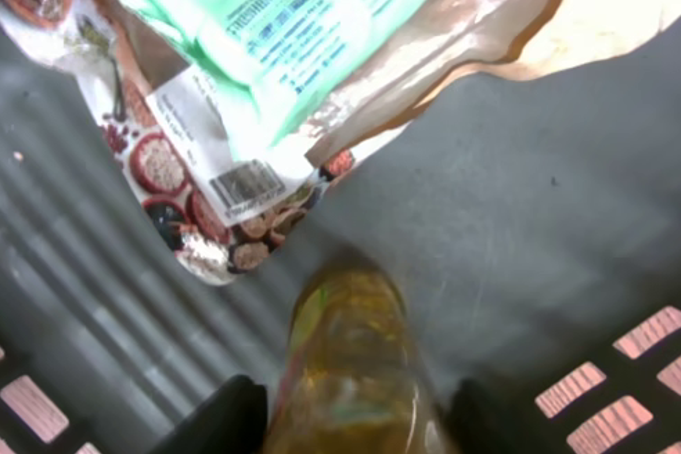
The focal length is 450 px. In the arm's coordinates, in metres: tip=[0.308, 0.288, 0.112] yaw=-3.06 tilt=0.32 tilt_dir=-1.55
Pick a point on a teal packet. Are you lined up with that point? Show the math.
Teal packet: at (276, 44)
Spot straight below the gripper: (345, 294)
Offset right in the picture ≈ -0.017 m
Offset up in the picture ≈ 0.078 m
Picture right, in the arm's axes = (cos(yaw), sin(yaw)) = (cos(-3.06), sin(-3.06)) = (-0.997, -0.082)
Picture up, in the arm's axes = (-sin(yaw), cos(yaw)) = (0.082, -0.997)
Move = offset right × picture right + offset up × picture up = -0.017 × (-0.997, -0.082) + 0.078 × (0.082, -0.997) = (0.023, -0.076) m
Target = tip + move = (0.308, 0.288) + (0.023, -0.076) = (0.331, 0.212) m
Length of the move = √(0.023² + (-0.076)²) = 0.079 m
Lined up (within 0.02 m)? 0.079 ≥ 0.02, so no
